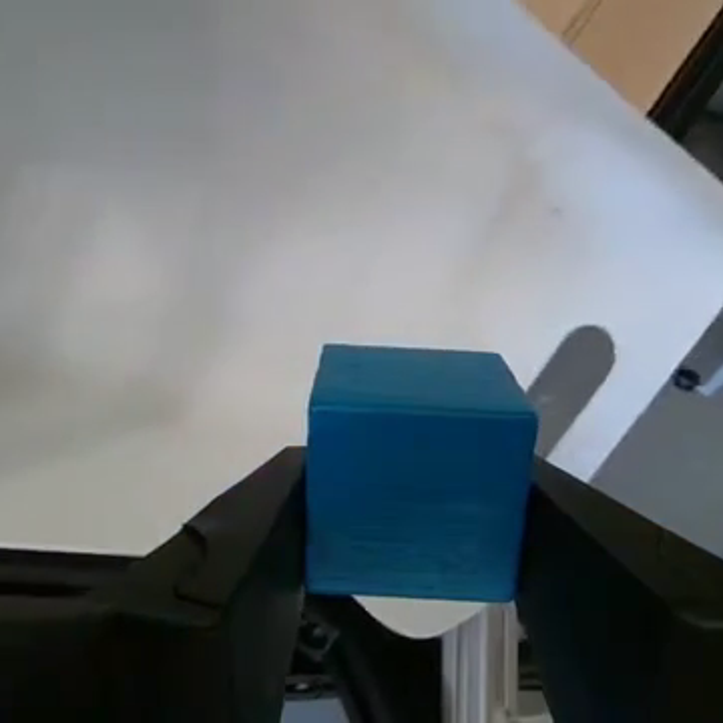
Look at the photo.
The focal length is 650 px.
**From this photo, how wide is the small blue block at pixel 422,418? Round it. Tell me briefly.**
3 cm, roughly.

